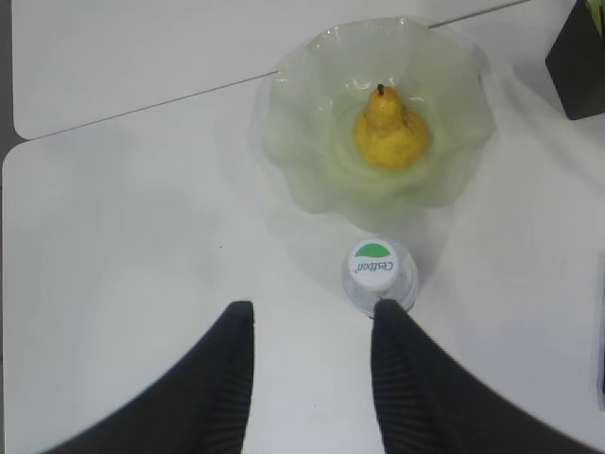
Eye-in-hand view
**Question:** Because of the black pen holder @ [577, 57], which side of the frame is the risky lane, right or left?
**Answer:** Right.

**Question:** Would you disagree or agree that, from the camera's view, the bottle cap @ [372, 259] is not on the gripper's left?
**Answer:** Agree.

**Question:** Measured horizontally, which side edge of the photo is a shorter distance from the black pen holder @ [577, 57]: right or left?
**Answer:** Right.

